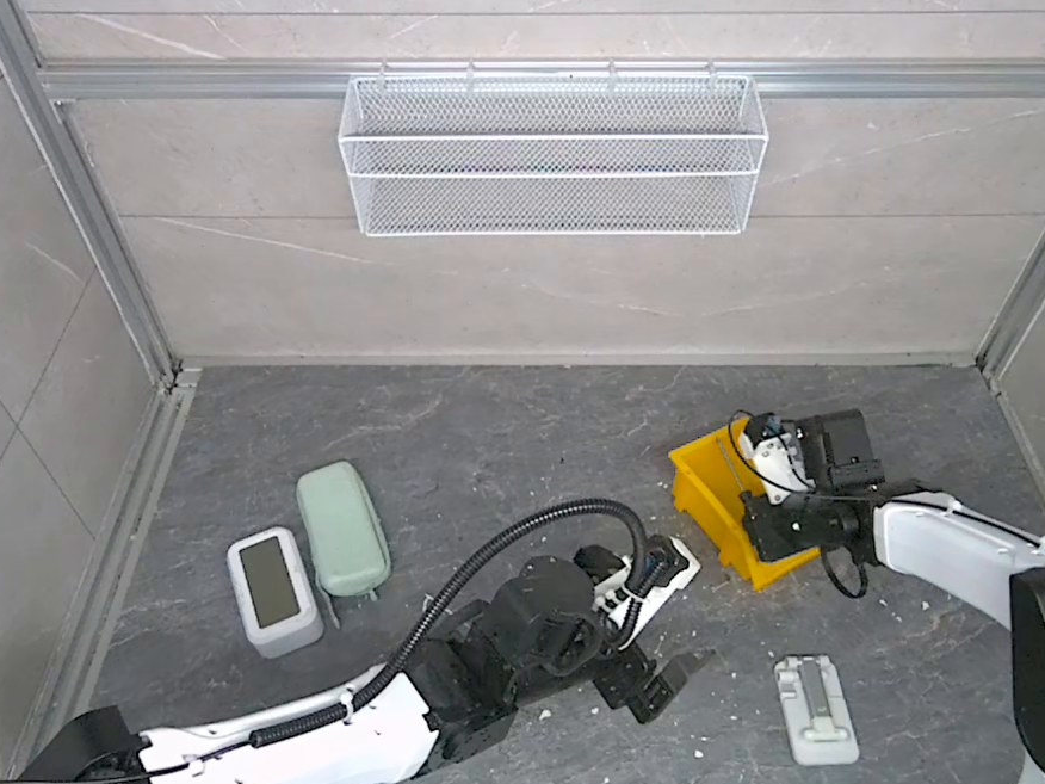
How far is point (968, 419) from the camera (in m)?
1.181
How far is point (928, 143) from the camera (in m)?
1.016
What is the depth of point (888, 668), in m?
0.948
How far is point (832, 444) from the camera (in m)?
0.792
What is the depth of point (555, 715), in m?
0.906
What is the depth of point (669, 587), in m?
0.673
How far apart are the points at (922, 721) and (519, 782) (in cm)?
42.3
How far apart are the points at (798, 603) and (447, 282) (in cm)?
60.8
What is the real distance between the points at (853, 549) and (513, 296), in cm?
61.1
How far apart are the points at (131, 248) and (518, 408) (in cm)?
54.3
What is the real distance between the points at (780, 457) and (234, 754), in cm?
61.1
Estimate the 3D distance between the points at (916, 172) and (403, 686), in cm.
86.5
